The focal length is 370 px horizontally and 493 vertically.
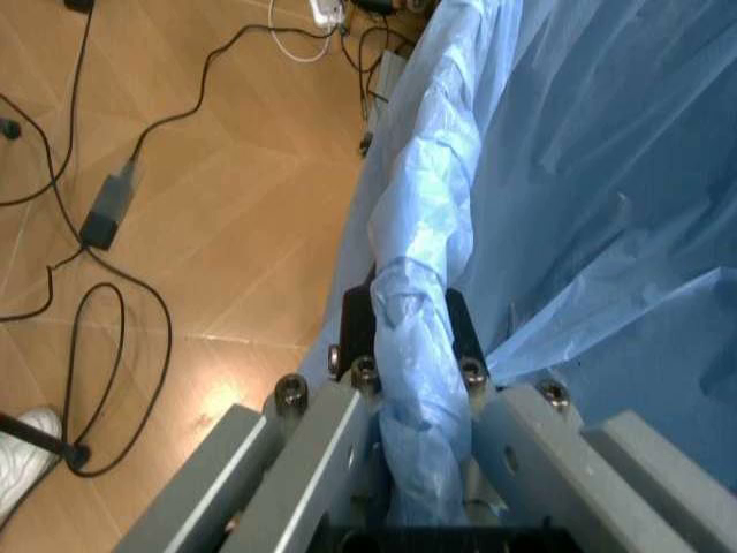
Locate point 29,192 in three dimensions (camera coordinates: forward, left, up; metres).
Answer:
(0.806, 0.738, 0.145)

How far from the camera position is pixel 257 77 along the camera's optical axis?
1.037 meters

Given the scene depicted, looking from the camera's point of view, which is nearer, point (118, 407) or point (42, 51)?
point (118, 407)

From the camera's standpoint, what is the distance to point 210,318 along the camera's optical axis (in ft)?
2.710

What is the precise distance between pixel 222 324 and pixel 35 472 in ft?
1.212

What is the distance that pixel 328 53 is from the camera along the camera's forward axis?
44.32 inches

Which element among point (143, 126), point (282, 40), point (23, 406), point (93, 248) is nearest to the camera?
point (23, 406)

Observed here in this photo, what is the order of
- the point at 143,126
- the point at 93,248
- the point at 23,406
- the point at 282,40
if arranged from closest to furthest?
the point at 23,406
the point at 93,248
the point at 143,126
the point at 282,40

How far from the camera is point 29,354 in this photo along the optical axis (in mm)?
724

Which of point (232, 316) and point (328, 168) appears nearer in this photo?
point (232, 316)

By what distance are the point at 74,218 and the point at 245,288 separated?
38.7cm

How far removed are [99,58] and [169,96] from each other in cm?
18.7

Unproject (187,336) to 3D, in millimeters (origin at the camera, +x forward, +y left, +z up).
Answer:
(803, 388, -91)

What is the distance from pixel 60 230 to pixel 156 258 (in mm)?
199

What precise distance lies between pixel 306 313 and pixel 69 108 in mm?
680

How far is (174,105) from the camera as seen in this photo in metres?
0.950

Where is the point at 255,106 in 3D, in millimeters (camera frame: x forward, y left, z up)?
(1009, 303, 355)

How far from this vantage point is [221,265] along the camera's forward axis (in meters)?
0.866

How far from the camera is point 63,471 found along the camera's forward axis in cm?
68.7

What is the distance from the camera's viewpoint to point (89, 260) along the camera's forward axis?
0.797 m

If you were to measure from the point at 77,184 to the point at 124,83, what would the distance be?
0.238m

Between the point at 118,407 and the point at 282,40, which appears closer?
the point at 118,407

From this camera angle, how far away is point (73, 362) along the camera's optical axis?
0.738m
